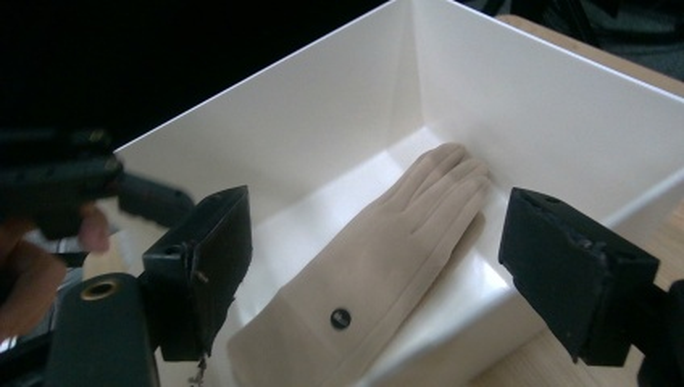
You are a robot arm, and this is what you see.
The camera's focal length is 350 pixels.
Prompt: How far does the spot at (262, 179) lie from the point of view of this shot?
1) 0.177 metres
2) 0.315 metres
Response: 2)

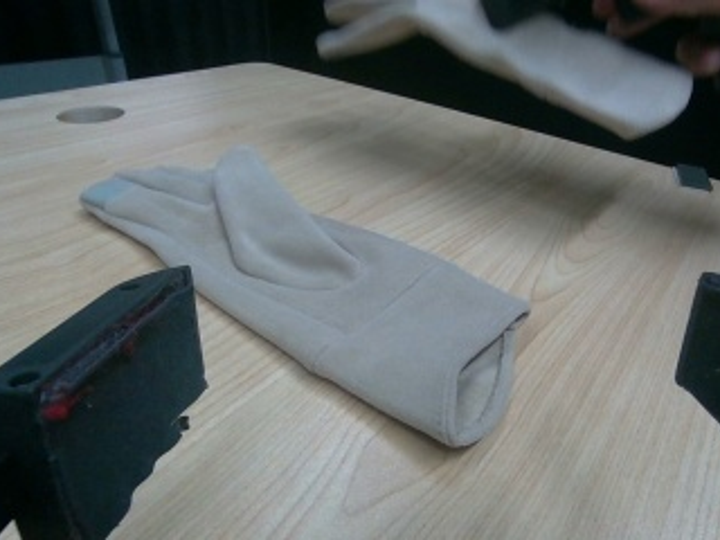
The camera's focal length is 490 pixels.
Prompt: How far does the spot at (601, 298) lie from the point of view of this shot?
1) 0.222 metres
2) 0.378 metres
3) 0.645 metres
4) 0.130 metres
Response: 1)

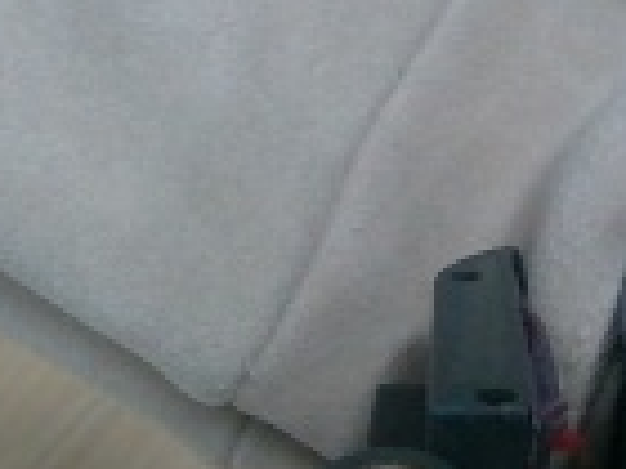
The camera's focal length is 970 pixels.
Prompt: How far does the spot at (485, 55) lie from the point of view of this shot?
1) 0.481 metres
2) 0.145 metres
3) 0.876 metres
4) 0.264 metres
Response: 2)

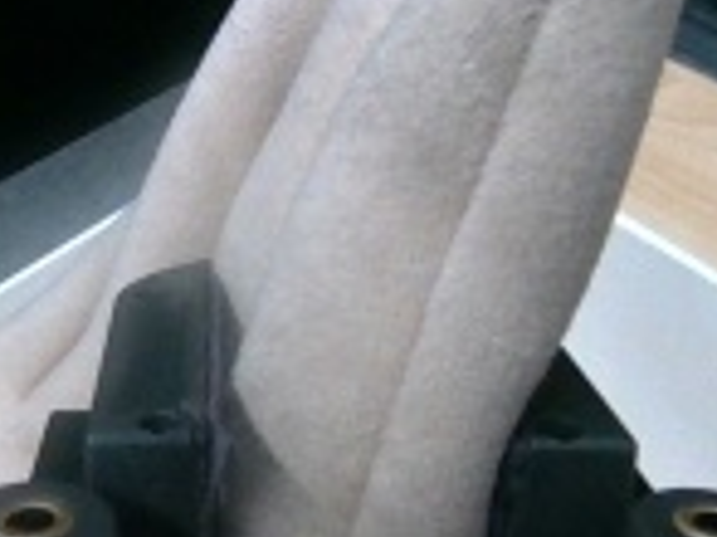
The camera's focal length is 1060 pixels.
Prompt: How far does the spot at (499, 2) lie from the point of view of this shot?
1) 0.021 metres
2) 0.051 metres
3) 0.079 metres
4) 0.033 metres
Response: 3)

